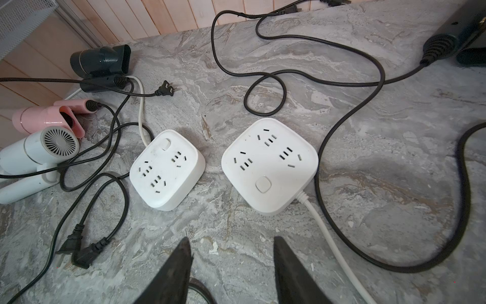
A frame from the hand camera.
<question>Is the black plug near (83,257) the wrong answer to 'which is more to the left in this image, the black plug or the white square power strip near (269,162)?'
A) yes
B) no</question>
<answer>B)</answer>
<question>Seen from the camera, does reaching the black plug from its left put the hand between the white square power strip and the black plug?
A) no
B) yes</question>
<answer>A)</answer>
